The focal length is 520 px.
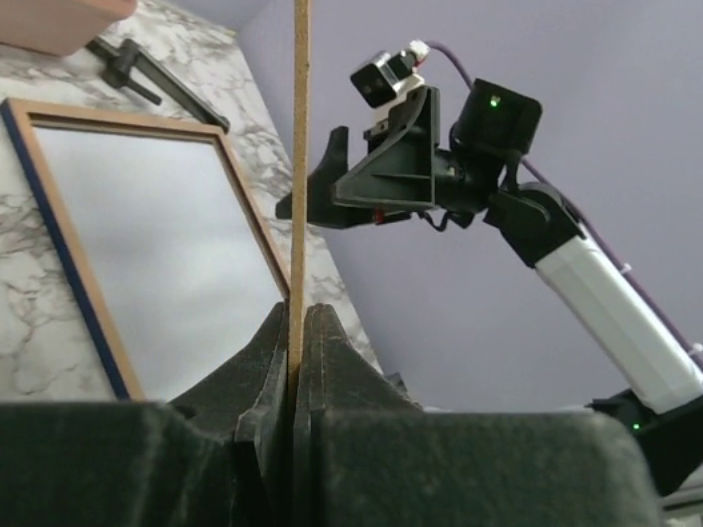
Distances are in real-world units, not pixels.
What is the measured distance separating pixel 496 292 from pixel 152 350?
21.80 inches

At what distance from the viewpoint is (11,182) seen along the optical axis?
0.484 m

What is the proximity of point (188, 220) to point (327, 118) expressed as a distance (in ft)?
1.310

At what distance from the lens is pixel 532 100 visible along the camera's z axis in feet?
1.476

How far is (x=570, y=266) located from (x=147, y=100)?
57.7cm

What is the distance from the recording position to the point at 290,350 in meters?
0.105

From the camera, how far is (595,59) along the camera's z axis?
2.507 feet

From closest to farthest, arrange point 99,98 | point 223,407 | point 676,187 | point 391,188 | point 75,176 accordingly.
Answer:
point 223,407 → point 391,188 → point 75,176 → point 99,98 → point 676,187

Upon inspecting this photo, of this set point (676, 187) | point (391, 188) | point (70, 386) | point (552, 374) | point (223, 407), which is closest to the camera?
point (223, 407)

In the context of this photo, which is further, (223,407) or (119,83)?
(119,83)

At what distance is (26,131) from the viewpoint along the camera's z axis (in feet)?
1.648

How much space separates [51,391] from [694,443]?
1.847 feet

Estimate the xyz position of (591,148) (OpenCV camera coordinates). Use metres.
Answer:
(0.354, -0.170, 0.779)

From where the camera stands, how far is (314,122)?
97.6cm

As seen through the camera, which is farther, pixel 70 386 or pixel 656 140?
pixel 656 140

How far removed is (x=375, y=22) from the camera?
910 mm

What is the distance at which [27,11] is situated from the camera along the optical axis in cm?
50.0

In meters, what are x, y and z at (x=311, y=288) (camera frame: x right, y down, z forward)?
(-0.066, 0.041, 0.856)

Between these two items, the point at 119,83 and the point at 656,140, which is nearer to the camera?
the point at 119,83

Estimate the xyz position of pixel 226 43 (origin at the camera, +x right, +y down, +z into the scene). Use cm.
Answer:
(-24.0, -42.0, 97.4)

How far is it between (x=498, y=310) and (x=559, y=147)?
273 mm

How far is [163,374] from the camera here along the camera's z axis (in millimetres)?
542

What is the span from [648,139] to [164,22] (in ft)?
2.503
